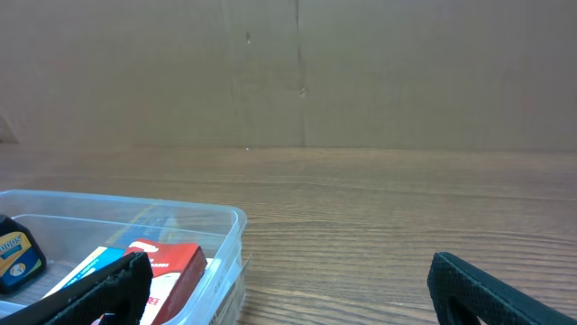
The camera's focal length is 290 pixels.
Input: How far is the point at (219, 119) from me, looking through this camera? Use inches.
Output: 26.0 in
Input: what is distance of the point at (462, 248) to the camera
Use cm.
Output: 34.3 cm
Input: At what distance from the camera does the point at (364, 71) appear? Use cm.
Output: 55.6 cm
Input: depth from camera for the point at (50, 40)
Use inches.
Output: 25.8 in
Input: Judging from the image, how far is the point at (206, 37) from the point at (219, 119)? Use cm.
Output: 17.2 cm
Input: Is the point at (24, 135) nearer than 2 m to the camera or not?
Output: yes
